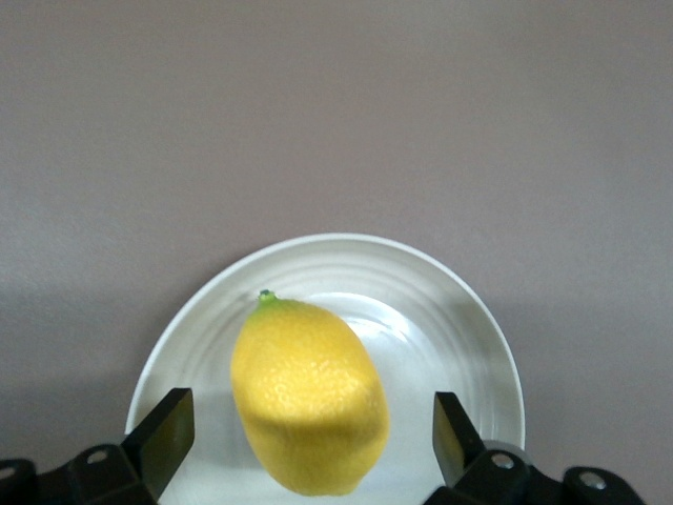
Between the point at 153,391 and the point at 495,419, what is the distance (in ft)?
0.556

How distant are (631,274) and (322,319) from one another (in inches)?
8.92

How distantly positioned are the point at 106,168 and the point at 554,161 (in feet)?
0.864

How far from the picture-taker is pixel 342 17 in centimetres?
23.9

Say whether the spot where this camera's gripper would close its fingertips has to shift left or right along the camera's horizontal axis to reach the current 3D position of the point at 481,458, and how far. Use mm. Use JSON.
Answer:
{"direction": "right", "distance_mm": 48}

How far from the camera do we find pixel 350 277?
0.208 metres

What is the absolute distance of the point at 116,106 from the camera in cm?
20.6

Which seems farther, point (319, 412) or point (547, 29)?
point (547, 29)

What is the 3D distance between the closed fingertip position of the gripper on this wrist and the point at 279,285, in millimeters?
63

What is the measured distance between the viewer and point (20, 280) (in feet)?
0.620

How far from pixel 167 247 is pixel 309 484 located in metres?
0.129

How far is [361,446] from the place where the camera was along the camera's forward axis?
0.490ft

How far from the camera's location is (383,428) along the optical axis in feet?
0.517

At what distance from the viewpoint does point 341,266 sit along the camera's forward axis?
206 millimetres

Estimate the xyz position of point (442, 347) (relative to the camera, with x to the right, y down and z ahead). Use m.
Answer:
(0.055, 0.049, 0.218)

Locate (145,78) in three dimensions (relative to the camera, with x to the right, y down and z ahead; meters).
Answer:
(-0.101, -0.093, 0.210)

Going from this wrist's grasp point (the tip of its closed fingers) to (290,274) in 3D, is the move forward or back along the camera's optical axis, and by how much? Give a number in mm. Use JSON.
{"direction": "forward", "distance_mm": 36}

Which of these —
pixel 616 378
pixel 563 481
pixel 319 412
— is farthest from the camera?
pixel 616 378

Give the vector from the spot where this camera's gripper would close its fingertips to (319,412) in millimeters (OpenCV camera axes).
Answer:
(3, -7, -20)

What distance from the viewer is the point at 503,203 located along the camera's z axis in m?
0.251

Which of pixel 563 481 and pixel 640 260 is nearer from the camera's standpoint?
pixel 563 481

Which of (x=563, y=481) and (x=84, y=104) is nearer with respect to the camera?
(x=563, y=481)

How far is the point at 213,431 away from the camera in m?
0.190

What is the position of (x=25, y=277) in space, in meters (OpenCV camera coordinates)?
(-0.147, 0.009, 0.190)

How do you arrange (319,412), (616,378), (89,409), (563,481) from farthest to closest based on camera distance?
(616,378) → (89,409) → (319,412) → (563,481)

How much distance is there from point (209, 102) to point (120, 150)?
0.052 metres
